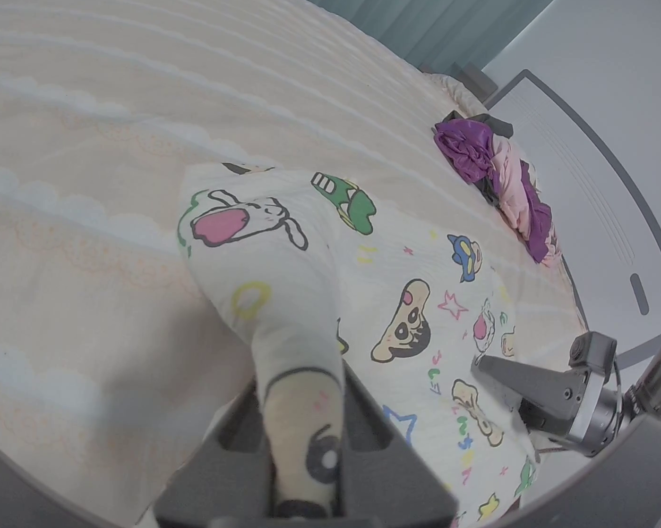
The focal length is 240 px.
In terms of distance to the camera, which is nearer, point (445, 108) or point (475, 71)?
point (445, 108)

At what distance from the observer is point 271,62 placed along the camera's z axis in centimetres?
22.9

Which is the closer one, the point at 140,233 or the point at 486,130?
the point at 140,233

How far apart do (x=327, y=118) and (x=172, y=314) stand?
0.236m

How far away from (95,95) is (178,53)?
106 mm

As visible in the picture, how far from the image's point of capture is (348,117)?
0.260m

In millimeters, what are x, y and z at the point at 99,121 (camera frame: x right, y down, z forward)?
(-141, -84, 94)

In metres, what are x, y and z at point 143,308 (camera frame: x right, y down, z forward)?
(-0.077, 0.021, 0.085)

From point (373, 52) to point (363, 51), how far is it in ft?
0.385

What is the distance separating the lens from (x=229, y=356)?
99 millimetres

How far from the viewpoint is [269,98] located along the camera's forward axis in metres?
0.194

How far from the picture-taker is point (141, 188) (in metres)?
0.101

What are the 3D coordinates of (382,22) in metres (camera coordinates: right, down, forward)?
(0.331, -1.304, 0.954)

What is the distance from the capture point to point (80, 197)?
8.0 centimetres

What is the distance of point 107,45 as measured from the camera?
0.108 metres

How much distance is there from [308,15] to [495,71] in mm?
1424

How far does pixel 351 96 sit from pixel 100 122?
0.309m

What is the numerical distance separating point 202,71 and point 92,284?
0.667ft

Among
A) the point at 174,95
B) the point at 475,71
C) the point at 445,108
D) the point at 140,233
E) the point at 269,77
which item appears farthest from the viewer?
the point at 475,71

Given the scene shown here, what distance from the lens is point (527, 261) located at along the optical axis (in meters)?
0.469

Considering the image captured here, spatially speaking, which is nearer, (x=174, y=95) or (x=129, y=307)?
(x=129, y=307)

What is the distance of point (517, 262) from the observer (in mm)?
414

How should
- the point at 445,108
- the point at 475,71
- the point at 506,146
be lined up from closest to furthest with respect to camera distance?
the point at 506,146 < the point at 445,108 < the point at 475,71
